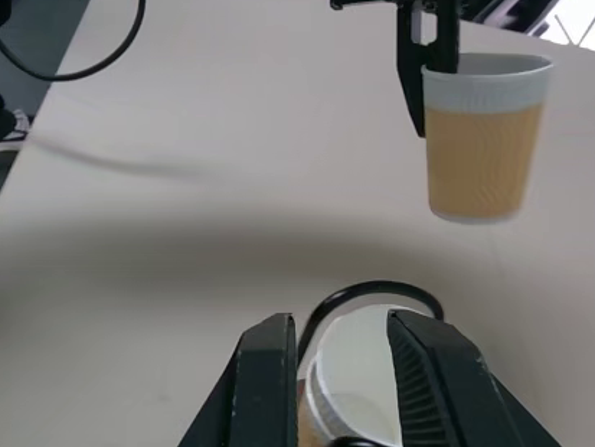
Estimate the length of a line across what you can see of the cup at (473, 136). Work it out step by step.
True size: about 5.7 cm
Edges: (425, 136), (536, 136)
Apparent size = 536 - 425 = 111 px
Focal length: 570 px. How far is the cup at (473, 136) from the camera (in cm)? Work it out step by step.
Depth = focal length * true size / apparent size = 570 * 5.7 / 111 = 29.3 cm
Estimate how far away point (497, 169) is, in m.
0.304
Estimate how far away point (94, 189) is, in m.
0.421
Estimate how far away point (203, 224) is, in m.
0.421
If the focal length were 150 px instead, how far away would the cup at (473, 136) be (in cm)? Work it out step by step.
Depth = focal length * true size / apparent size = 150 * 5.7 / 111 = 7.7 cm
